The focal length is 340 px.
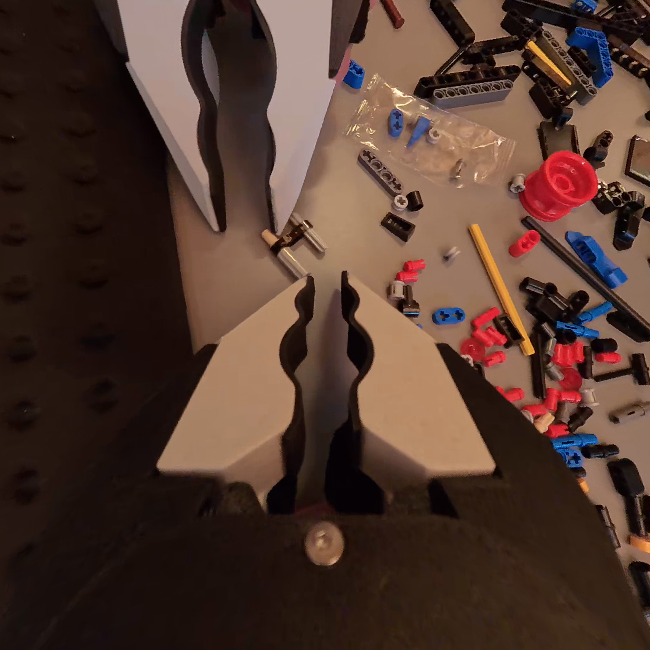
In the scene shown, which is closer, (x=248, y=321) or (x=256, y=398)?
(x=256, y=398)

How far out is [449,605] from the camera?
1.77 inches

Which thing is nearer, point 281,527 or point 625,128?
point 281,527

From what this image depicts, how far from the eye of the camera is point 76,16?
14.4cm

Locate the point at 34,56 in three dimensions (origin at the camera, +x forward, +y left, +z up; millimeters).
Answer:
(137, 122, 113)

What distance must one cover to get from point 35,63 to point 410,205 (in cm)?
17.5

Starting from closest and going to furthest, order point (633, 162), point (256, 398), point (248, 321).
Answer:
1. point (256, 398)
2. point (248, 321)
3. point (633, 162)

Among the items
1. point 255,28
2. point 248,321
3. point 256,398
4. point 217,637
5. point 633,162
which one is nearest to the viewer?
point 217,637

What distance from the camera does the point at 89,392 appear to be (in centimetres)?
11.5

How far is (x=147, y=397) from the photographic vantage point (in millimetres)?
119

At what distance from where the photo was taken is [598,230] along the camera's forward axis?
0.625 feet

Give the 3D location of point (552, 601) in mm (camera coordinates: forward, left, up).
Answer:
(45, -30, -36)

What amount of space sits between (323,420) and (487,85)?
211 millimetres

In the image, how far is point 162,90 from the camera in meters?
0.116

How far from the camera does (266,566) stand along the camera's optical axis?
0.159 feet

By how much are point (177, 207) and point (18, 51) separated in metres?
0.086

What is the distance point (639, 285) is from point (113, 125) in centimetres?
27.6

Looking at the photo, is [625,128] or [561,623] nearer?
[561,623]

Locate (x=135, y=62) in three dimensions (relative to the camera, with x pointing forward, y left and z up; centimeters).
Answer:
(11.1, 6.5, 9.0)

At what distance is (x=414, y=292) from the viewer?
16.4cm

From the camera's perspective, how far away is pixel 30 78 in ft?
0.442

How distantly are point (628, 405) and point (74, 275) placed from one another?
25.4cm

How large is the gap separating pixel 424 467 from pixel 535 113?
0.786 feet
